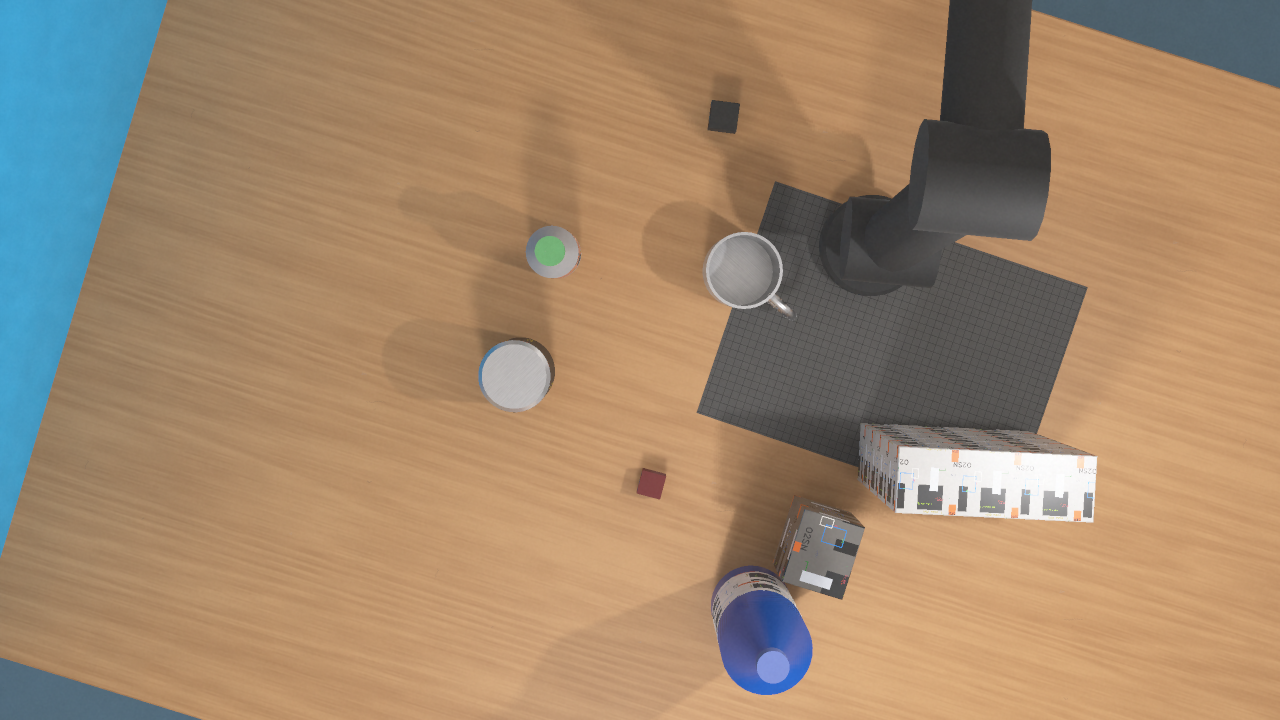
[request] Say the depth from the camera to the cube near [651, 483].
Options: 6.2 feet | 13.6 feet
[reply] 6.2 feet
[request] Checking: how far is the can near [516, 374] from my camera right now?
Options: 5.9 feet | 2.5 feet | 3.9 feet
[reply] 5.9 feet
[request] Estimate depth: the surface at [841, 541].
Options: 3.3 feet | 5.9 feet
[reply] 5.9 feet
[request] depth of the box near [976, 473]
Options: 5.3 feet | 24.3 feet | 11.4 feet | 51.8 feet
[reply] 5.3 feet
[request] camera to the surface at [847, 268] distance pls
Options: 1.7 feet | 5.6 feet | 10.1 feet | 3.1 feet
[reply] 5.6 feet
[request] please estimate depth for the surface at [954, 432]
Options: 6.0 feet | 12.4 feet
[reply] 6.0 feet
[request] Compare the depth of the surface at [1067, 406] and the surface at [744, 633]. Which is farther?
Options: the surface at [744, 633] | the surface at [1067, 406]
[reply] the surface at [1067, 406]
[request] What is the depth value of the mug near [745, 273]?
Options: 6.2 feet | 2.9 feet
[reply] 6.2 feet
